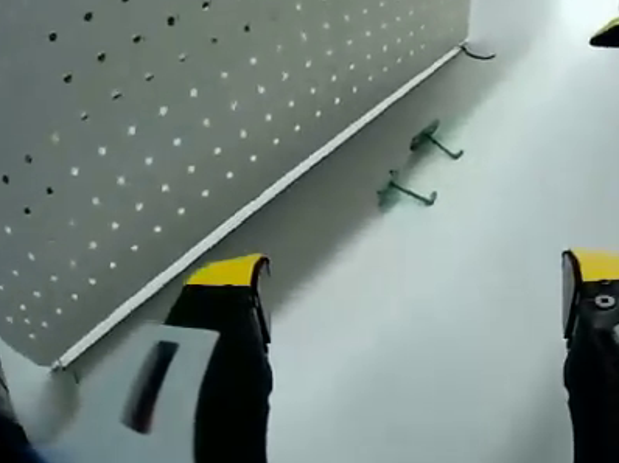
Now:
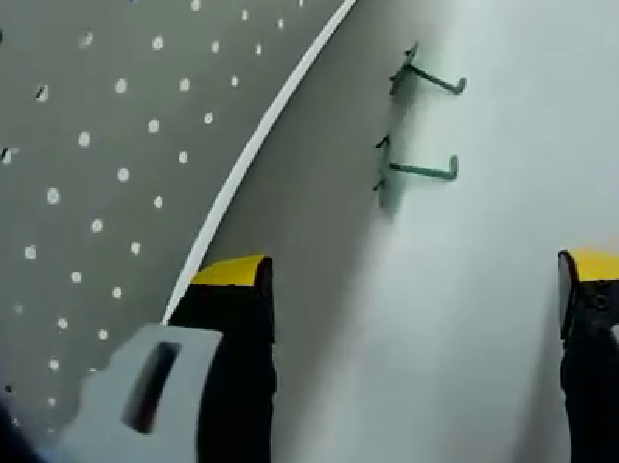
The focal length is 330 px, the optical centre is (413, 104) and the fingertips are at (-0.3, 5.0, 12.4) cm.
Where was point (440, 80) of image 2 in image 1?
[446, 148]
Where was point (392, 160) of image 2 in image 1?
[396, 183]
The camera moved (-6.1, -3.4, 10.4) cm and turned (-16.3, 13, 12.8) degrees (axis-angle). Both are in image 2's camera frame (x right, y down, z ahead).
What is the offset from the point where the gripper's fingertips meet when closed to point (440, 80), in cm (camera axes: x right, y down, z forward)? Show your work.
Match in image 1: (446, 148)
Lens distortion: small
Without the rotation = (446, 148) rotated by (16.3, -13, -12.8) degrees = (369, 54)
Shift in x = 369 - 440 = -71 px
Pixels from centre = 369 - 413 = -44 px
Depth = (focal length * move right - pixels from centre * move ahead) / shift = (330 * (-6.1) - (-44) * 10.4) / (-71) = (-2013 - (-457.6)) / (-71) = -1555.4 / (-71) = 21.9 cm
Right of the camera = (x - centre x) * depth / focal length = (440 - 413) * 21.9 / 330 = 1.8 cm
Down from the camera = (y - centre y) * depth / focal length = (80 - 104) * 21.9 / 330 = -1.6 cm
Offset = (right, down, depth) - fingertips = (1.8, -1.6, 21.9) - (-0.3, 5.0, 12.4) = (2.1, -6.6, 9.5) cm
Between the fingers? no
